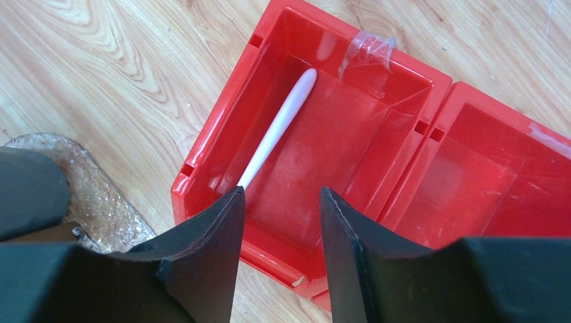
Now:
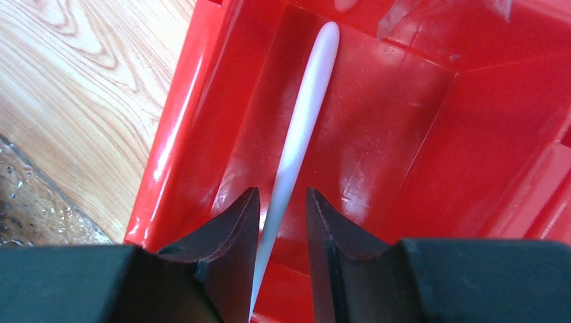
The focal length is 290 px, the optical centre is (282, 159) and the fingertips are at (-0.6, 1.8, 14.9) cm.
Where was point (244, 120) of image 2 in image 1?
[247, 131]
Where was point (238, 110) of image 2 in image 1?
[245, 126]
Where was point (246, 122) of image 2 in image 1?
[248, 133]
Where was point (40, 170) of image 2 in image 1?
[102, 169]
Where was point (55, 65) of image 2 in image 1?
[126, 99]
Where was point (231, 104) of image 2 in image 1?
[244, 121]
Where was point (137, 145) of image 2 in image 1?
[174, 153]
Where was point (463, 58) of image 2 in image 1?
[390, 96]
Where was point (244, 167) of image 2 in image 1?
[243, 166]
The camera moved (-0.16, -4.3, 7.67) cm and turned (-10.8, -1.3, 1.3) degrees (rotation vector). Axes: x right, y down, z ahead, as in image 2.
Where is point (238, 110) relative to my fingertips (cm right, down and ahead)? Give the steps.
Match in image 1: (245, 126)
Lens distortion: small
Corrected for the turn = (245, 126) rotated by (10.8, 1.3, -1.3) degrees = (249, 70)
Shift in y = 70 - 110 = -40 px
Pixels from centre = 70 - 159 = -89 px
Depth = (focal length × move down - pixels from centre × move ahead) / shift = (290 × (-4.3) - (-89) × 7.67) / (-40) = (-1247 - (-682.63)) / (-40) = -564.37 / (-40) = 14.1 cm
Right of the camera = (x - centre x) × depth / focal length = (238 - 282) × 14.1 / 290 = -2.1 cm
Down from the camera = (y - centre y) × depth / focal length = (110 - 159) × 14.1 / 290 = -2.4 cm
From the fingertips = (right, down, depth) - fingertips = (-2.1, -2.4, 14.1) - (-0.6, 1.8, 14.9) = (-1.5, -4.2, -0.8) cm
If I closed now, would that point be between the fingertips? no
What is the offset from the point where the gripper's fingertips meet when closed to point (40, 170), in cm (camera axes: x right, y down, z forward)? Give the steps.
Match in image 1: (102, 169)
Lens distortion: small
Corrected for the turn = (102, 169) rotated by (10.8, 1.3, -1.3) degrees = (109, 118)
Shift in x = 109 - 40 = 69 px
Pixels from centre = 109 - 282 = -173 px
Depth = (focal length × move right - pixels from centre × move ahead) / shift = (290 × (-0.16) - (-173) × 7.67) / 69 = (-46.4 - (-1326.91)) / 69 = 1280.51 / 69 = 18.6 cm
Right of the camera ≈ -15.7 cm
Down from the camera ≈ 0.7 cm
From the fingertips = (right, down, depth) - fingertips = (-15.7, 0.7, 18.6) - (-0.6, 1.8, 14.9) = (-15.1, -1.1, 3.7) cm
If I closed now, would that point be between the fingertips? no
